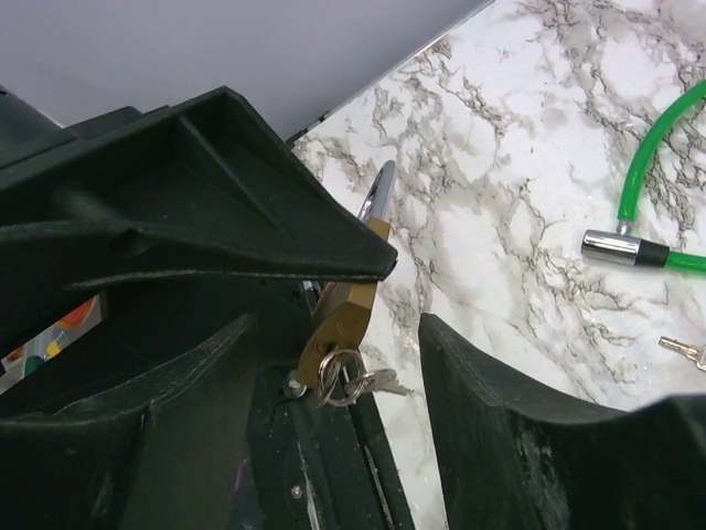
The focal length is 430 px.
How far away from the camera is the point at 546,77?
44.4 centimetres

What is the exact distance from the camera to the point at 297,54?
1.833 ft

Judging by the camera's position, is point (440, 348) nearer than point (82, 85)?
Yes

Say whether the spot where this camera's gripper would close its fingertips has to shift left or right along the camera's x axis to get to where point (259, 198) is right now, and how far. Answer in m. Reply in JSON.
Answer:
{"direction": "left", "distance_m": 0.024}

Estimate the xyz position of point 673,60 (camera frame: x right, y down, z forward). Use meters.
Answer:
(0.286, -0.186, 0.385)

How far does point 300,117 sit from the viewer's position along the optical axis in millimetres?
637

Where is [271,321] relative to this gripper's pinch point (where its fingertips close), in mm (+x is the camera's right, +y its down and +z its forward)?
(-29, 3, 33)

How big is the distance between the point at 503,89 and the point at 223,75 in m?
0.347

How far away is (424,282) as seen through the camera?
0.428m

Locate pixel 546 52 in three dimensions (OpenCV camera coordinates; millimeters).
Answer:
(202, -228, 455)

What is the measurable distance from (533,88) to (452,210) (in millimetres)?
153

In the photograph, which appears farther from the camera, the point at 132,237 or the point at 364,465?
the point at 364,465

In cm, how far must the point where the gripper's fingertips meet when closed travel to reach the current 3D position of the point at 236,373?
4.4

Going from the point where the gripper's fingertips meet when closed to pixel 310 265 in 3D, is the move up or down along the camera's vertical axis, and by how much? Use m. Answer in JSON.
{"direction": "up", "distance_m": 0.020}

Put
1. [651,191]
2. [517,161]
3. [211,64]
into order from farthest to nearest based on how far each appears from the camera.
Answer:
[211,64], [517,161], [651,191]

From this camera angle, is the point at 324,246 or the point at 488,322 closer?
the point at 324,246

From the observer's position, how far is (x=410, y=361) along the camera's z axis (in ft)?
1.325

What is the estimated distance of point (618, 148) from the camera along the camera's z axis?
381mm

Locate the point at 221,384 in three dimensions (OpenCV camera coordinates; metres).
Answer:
(-0.031, 0.027, 0.100)

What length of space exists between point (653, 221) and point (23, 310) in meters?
0.407

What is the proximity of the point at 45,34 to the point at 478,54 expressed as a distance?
477 mm

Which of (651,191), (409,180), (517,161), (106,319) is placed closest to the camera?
(106,319)

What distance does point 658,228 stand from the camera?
34.2 cm

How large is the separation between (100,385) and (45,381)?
0.054 ft

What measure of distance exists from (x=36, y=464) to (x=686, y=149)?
449mm

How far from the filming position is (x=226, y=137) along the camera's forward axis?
0.148 metres

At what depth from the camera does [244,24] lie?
51.1cm
